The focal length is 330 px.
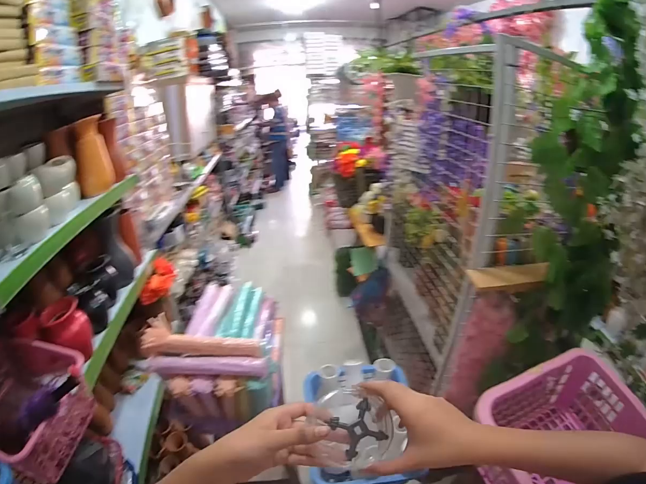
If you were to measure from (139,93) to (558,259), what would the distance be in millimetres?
1808

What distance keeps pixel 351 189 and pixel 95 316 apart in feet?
6.089

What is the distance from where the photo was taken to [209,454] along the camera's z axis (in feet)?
0.840

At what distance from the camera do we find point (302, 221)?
4.280 meters

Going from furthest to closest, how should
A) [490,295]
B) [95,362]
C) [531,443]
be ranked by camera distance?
[490,295], [95,362], [531,443]

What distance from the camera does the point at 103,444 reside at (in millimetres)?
624

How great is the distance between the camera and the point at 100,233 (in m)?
0.924

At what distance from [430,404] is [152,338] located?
2.176ft

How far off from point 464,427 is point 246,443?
20.9 cm

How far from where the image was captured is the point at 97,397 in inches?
33.13

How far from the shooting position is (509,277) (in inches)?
29.60

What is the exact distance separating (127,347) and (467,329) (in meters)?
1.414

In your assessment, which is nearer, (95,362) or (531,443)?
(531,443)

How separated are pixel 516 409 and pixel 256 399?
59.2 centimetres

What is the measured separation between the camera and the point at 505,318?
0.835 metres

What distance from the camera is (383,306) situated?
187.8cm

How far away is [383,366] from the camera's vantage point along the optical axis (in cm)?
91.4

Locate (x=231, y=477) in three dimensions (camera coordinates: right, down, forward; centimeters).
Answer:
(-8.8, 22.7, 25.2)

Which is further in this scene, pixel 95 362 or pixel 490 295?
pixel 490 295

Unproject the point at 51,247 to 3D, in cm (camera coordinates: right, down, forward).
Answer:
(-68.2, 0.0, 62.3)

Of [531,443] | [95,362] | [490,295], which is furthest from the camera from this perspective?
[490,295]

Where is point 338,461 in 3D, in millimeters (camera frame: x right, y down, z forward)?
(17, 223, 282)
